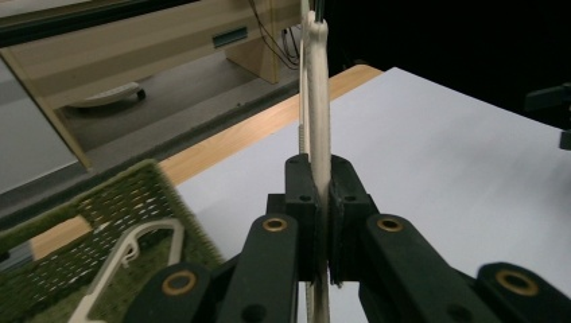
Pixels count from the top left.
(1) Depth reading at pixel (x=97, y=222)? Tell me briefly.
Solution: Along the camera's viewing axis, pixel (x=97, y=222) is 0.326 m out.
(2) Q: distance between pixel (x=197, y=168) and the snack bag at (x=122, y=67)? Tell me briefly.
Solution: There isn't a snack bag in this view.
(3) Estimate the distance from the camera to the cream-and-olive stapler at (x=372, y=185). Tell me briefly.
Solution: The camera can't see the cream-and-olive stapler from here.
(4) Now determine: pixel (x=325, y=146) or pixel (x=458, y=241), which is farther from the camera? Use a full sentence.
Solution: In terms of distance to the camera, between pixel (x=325, y=146) and pixel (x=458, y=241) the larger belongs to pixel (x=458, y=241).
